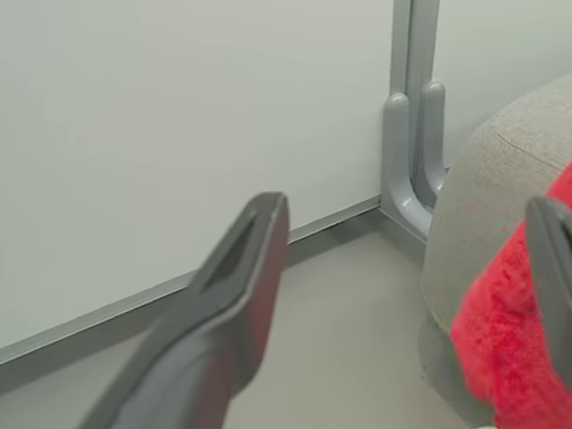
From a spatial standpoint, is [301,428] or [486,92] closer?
[301,428]

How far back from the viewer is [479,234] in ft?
1.599

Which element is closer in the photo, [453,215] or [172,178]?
[453,215]

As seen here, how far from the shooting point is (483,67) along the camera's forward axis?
0.803m

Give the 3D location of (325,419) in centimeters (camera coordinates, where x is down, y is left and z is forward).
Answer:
(20.6, -4.1, 61.6)

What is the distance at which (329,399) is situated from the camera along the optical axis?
63.5 centimetres

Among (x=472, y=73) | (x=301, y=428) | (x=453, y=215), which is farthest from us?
(x=472, y=73)

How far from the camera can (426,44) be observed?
0.728 m

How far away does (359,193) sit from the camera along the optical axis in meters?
0.793

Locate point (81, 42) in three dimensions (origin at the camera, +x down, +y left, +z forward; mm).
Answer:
(-143, 167, 522)

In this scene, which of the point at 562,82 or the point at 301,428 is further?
the point at 301,428

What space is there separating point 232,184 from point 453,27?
344 millimetres

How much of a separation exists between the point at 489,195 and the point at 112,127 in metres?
0.342

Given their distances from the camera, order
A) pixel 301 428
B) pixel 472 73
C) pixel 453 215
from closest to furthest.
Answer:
pixel 453 215 < pixel 301 428 < pixel 472 73

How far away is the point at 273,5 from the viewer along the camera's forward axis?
23.48 inches

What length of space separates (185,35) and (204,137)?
10.7cm

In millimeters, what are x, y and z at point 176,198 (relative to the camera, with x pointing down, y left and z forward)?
(-18, 110, 649)

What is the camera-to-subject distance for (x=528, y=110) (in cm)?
49.2

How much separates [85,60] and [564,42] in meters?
0.697

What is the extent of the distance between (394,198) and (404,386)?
257 millimetres

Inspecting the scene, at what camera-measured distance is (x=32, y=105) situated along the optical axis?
0.528m

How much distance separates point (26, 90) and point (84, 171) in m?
0.091

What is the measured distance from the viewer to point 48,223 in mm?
589
